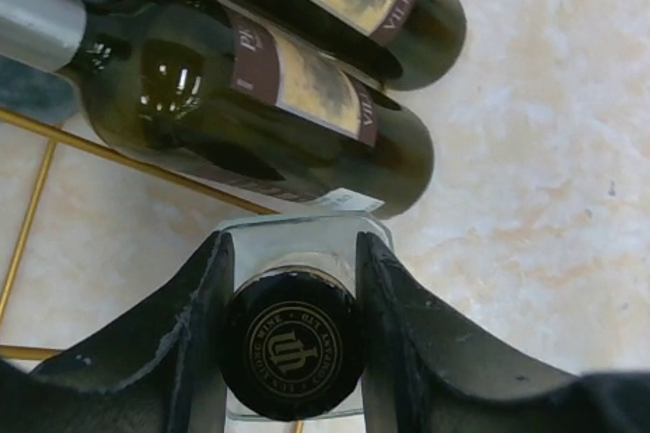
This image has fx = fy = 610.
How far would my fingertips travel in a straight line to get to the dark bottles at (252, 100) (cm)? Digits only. 10.5
